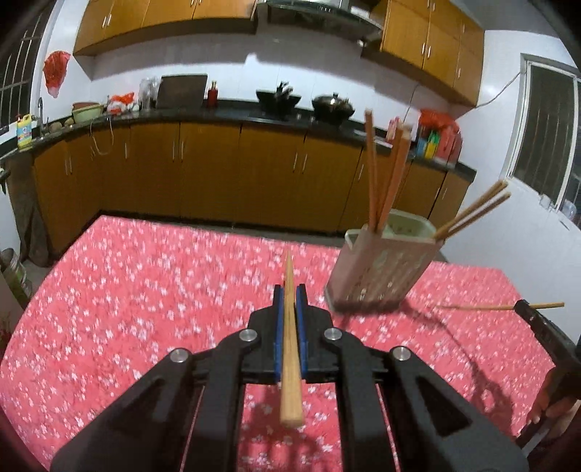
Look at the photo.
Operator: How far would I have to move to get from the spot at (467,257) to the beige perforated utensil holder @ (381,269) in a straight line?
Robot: ~192.6 cm
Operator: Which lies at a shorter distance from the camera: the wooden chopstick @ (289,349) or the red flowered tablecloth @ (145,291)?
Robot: The wooden chopstick
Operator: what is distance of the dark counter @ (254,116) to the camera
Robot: ~124.1 cm
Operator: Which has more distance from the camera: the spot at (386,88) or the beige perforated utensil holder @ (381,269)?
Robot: The spot at (386,88)
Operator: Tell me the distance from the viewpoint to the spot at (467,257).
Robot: ~151.5 cm
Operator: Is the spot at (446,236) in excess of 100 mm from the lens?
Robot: Yes
